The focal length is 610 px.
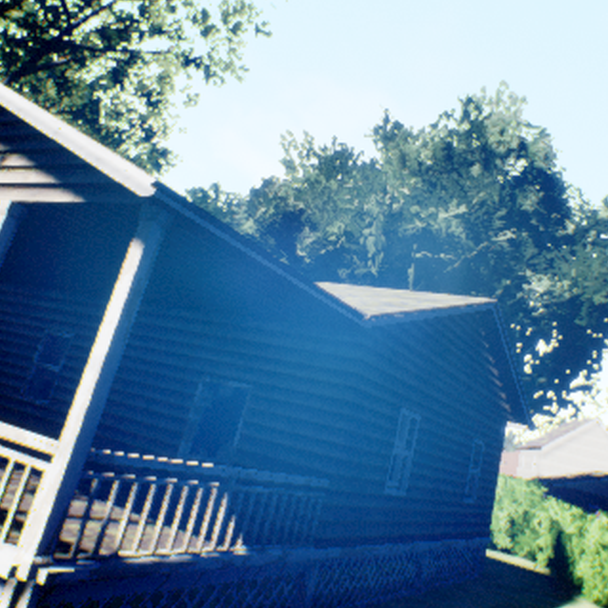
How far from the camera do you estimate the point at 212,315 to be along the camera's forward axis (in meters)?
12.3

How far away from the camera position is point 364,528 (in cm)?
1105

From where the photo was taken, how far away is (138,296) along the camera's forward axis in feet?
20.6

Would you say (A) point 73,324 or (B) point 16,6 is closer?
(A) point 73,324

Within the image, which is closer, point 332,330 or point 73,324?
point 332,330

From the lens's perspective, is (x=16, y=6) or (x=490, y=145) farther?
(x=490, y=145)

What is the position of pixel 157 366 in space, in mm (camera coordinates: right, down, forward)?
(-2833, 1186, 12589)

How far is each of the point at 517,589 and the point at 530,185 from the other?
29586 mm

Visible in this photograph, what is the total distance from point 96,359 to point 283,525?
17.3 feet

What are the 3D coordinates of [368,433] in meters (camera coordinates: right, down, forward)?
(1.19, 2.22, 10.81)

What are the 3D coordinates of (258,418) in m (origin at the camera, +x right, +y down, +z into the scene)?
(-0.73, 1.95, 10.99)

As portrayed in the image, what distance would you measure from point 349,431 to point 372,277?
26.1m

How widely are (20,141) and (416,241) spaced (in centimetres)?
2674

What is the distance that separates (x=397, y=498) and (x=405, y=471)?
56 cm

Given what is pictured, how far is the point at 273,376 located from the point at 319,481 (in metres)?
2.16

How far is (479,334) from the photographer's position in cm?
1557

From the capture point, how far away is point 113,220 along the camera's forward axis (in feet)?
24.1

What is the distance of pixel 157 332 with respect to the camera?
42.3 ft

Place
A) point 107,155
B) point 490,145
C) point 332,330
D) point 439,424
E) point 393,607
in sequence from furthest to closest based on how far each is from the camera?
point 490,145 → point 439,424 → point 393,607 → point 332,330 → point 107,155

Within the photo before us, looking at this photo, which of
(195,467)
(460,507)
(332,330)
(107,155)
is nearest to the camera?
(107,155)

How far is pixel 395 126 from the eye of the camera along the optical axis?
1799 inches

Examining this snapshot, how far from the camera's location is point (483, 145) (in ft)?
132

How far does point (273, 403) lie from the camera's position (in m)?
10.9
